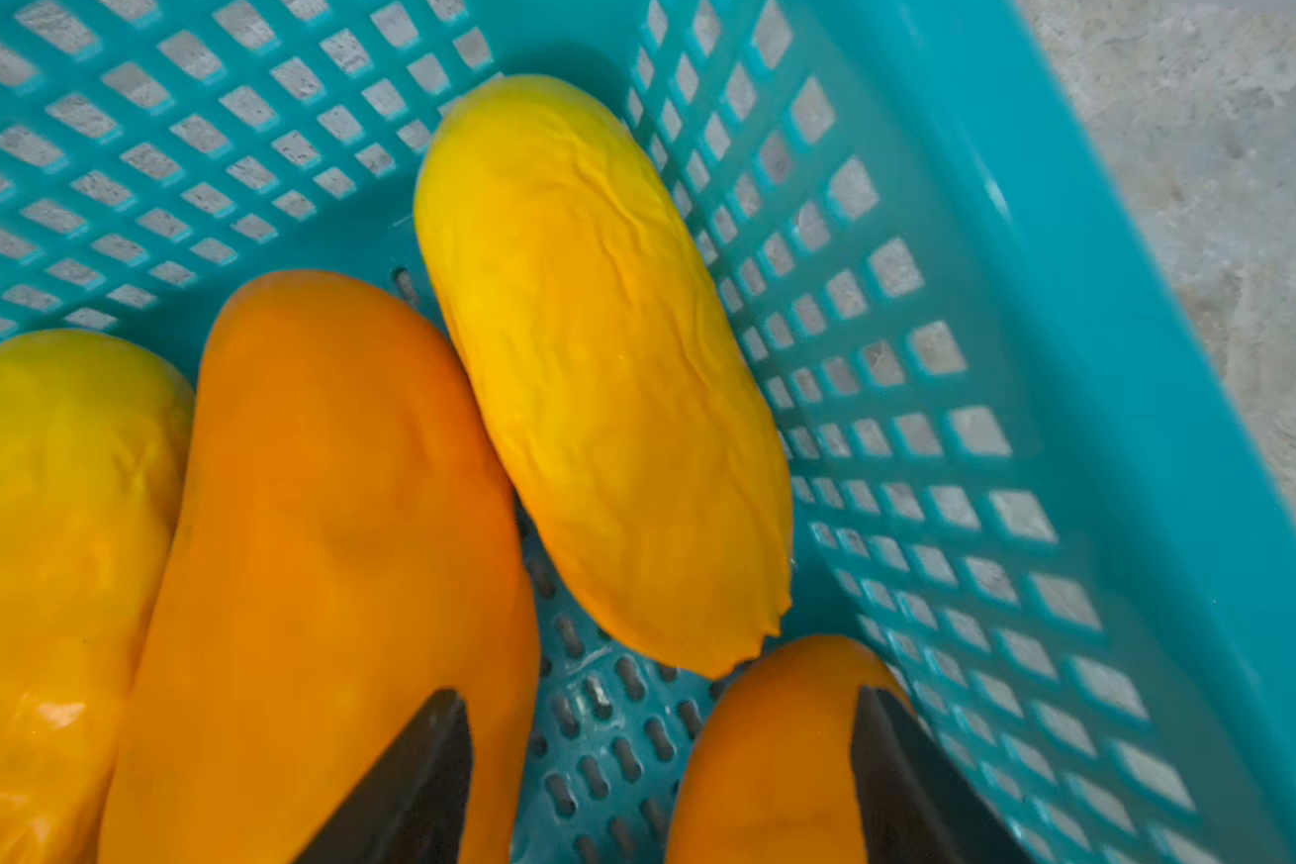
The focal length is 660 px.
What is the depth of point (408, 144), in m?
0.158
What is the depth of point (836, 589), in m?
0.157
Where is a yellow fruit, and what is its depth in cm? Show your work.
Pixel: (623, 407)
Endpoints: (481, 88), (735, 664)
Size in pixels = √((735 - 481)² + (664 - 88)²) = 630 px
Real size ≈ 11.3 cm
Distance from the camera = focal length × real size / size in pixels = 660 × 11.3 / 630 = 11.8 cm
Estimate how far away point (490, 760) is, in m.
0.116
